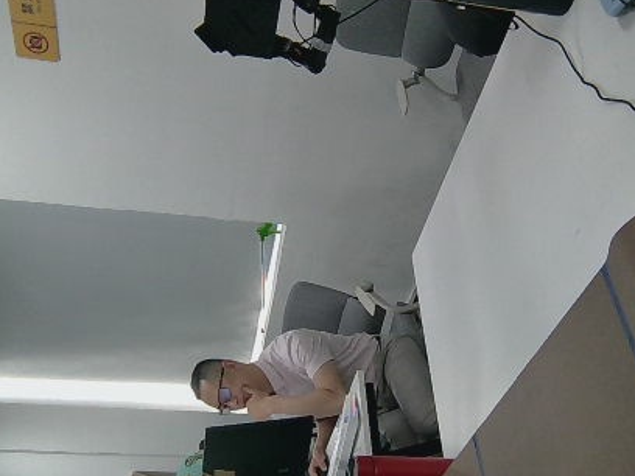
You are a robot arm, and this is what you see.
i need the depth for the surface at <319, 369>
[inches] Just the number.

99

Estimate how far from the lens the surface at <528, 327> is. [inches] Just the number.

45

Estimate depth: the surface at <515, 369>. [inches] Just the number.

46

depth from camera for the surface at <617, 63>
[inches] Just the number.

38

